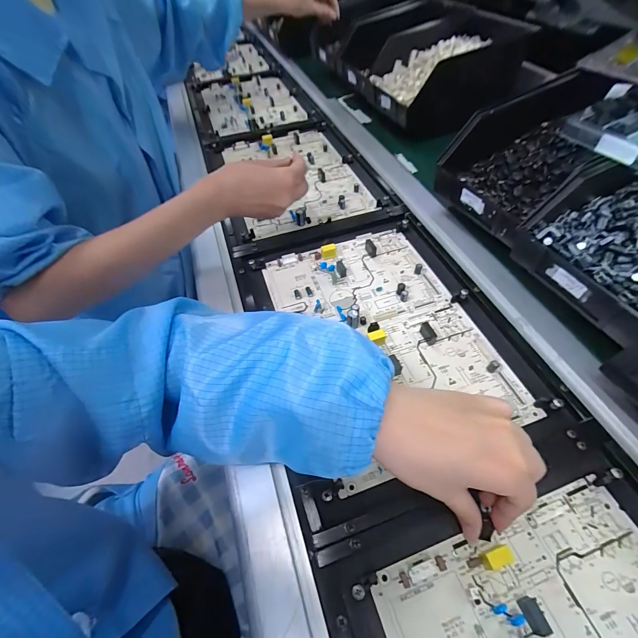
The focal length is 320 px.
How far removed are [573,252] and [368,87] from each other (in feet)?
1.655

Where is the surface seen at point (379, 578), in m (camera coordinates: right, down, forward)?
(0.043, 0.184, 0.229)

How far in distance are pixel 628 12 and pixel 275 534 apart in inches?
24.07

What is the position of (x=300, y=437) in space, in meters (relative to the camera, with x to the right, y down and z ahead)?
(-0.011, 0.072, 0.198)

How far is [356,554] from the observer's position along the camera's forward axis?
0.235 meters

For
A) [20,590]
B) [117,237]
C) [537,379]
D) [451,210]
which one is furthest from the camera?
[451,210]

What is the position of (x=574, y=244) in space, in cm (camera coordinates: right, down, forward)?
(25.3, -7.3, 32.1)

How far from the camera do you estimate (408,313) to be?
1.214 feet

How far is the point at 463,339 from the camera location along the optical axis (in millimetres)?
347

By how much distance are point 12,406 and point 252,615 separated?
207 mm

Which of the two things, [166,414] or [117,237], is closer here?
[166,414]

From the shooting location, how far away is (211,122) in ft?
2.341

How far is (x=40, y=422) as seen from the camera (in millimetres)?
218

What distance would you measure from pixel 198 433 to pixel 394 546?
6.61 inches

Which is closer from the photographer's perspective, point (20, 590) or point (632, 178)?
point (20, 590)

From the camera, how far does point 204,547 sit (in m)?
0.397

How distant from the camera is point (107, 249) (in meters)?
0.349

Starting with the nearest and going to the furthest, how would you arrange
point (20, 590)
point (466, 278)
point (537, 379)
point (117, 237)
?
point (20, 590) < point (537, 379) < point (117, 237) < point (466, 278)

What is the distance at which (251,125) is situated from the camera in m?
0.646

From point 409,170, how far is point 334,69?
405 mm

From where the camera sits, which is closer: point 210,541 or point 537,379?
point 537,379

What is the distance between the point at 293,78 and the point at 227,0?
24.3 centimetres

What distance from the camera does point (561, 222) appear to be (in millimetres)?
332
